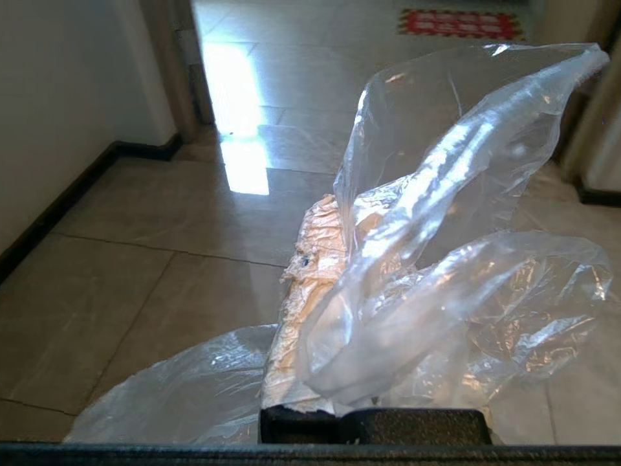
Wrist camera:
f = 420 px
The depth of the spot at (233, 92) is 163 cm.
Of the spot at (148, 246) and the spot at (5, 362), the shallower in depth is the spot at (5, 362).
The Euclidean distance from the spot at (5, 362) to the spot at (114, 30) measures 81 cm.
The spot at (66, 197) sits 113 cm from the camera.
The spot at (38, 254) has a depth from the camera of 103 cm.
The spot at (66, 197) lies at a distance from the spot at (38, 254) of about 18 cm.
